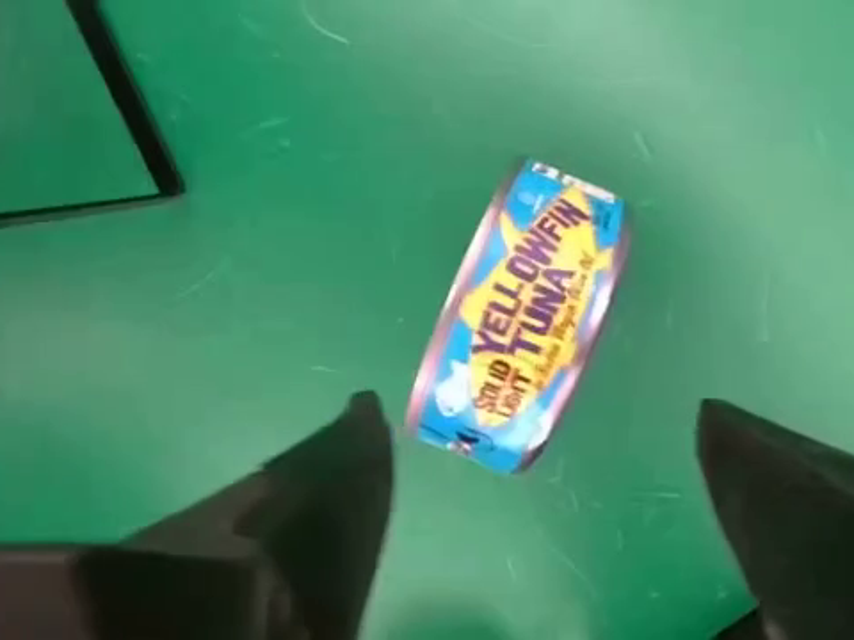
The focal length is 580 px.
- How far would the fingers have to move in a straight line to touch the blue-and-yellow tuna tin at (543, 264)? Give it in cm.
- 3.5 centimeters
